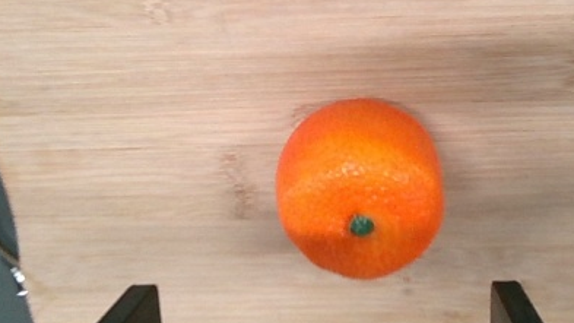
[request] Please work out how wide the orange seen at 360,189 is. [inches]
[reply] 2.5in
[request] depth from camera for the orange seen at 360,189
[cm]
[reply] 20.4cm
